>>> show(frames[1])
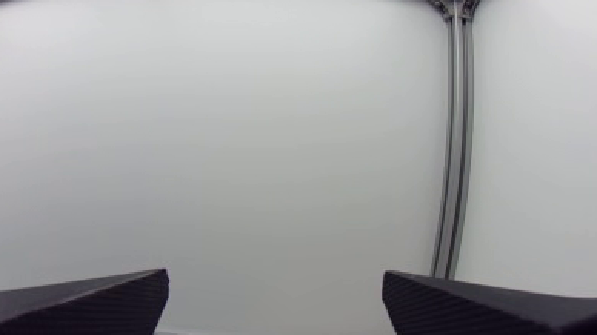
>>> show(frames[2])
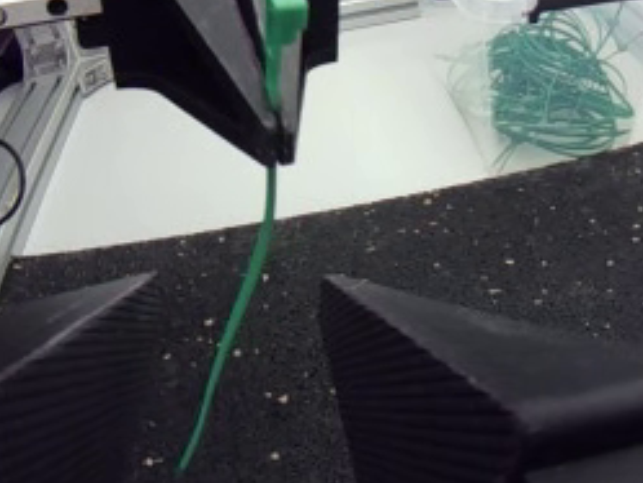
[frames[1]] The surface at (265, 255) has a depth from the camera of 63.4 cm.
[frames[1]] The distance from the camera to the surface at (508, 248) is 47.3 cm.
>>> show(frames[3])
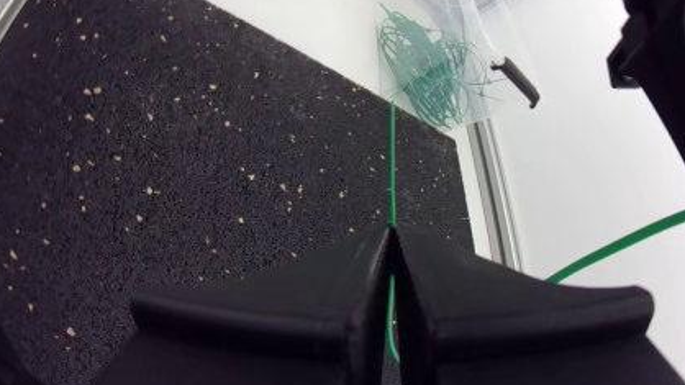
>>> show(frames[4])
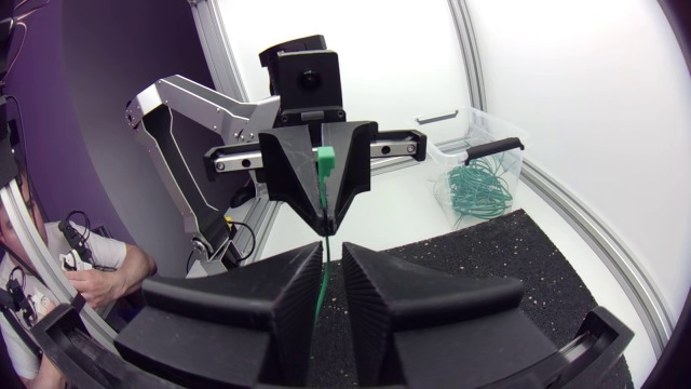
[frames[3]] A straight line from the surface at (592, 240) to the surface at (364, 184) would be 38.5 cm long.
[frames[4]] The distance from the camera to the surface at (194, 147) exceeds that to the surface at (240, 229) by 120.5 cm.
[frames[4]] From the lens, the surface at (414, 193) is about 60.2 cm away.
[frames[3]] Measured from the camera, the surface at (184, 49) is 29.0 cm away.
